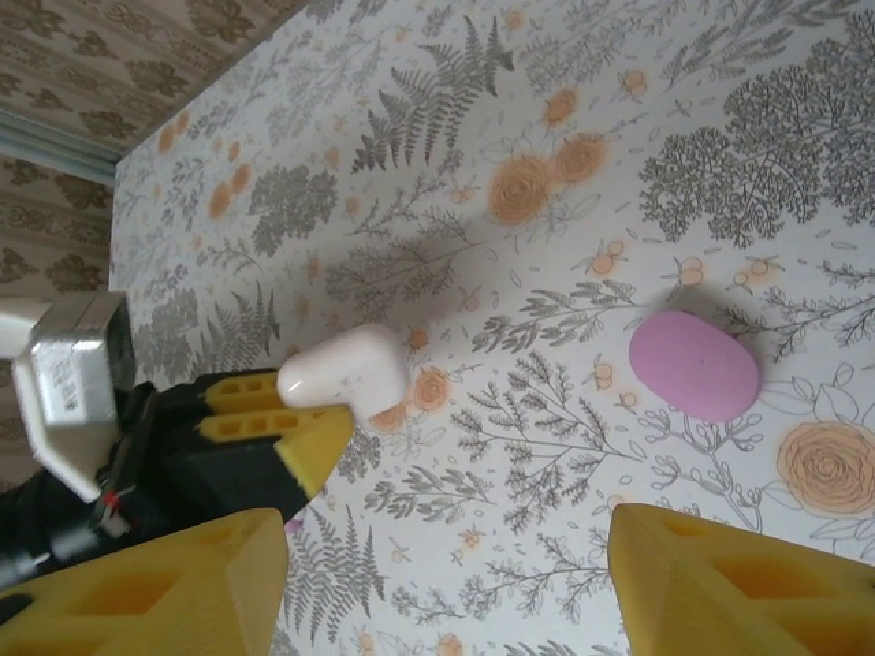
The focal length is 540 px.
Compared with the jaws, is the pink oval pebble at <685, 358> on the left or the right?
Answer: I'd say right.
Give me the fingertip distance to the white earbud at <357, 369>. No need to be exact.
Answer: It measures 15 cm.
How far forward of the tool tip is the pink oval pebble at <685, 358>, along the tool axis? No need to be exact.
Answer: 14 cm.
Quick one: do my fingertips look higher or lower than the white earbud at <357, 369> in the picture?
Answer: In the picture, the fingertips appear lower than the white earbud at <357, 369>.
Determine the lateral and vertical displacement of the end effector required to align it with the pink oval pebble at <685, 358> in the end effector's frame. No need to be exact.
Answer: It's 11 cm right and 4 cm down in the gripper's frame.
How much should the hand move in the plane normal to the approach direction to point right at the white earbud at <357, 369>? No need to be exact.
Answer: Aligning the claw with the white earbud at <357, 369> in the gripper's frame takes 4 cm left and 5 cm down.
